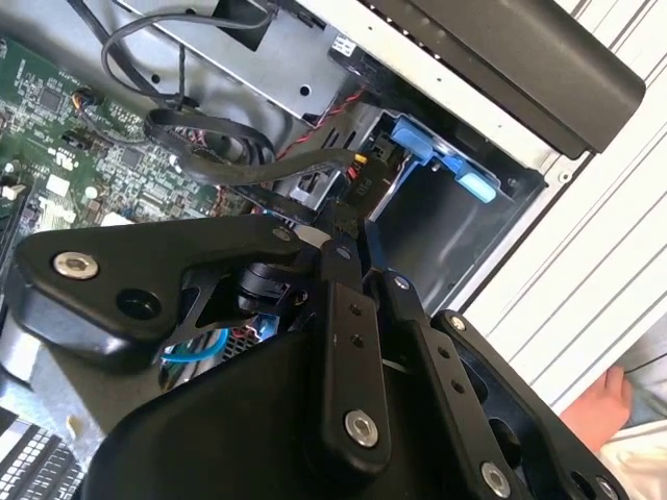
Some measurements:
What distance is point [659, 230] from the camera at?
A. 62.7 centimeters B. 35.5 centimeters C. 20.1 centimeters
B

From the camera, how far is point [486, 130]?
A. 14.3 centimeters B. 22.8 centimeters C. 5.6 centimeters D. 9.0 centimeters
A

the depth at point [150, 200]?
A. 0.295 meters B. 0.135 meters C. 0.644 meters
A

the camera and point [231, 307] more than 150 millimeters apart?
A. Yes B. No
B

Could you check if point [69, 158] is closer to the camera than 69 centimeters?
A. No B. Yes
B

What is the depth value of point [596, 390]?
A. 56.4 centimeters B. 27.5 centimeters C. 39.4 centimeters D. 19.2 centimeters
A

